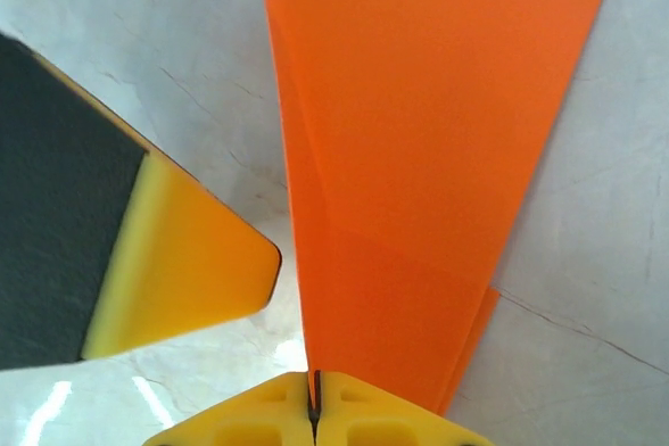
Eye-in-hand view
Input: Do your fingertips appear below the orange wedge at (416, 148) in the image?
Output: Yes.
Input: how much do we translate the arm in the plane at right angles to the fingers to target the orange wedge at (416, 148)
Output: Right by 0.027 meters, then up by 0.039 meters.
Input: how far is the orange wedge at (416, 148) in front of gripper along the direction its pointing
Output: 0.050 meters.
